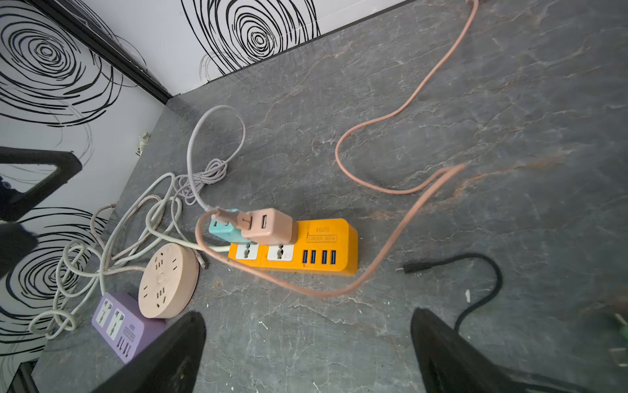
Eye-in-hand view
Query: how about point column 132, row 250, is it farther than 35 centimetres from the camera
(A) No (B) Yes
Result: B
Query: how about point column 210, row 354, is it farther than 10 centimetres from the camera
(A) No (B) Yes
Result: B
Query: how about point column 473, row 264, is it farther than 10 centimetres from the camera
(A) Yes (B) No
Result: A
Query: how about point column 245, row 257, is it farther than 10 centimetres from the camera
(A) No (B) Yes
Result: B
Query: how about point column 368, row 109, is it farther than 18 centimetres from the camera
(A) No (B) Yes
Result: B
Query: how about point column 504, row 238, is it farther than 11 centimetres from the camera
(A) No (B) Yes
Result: B
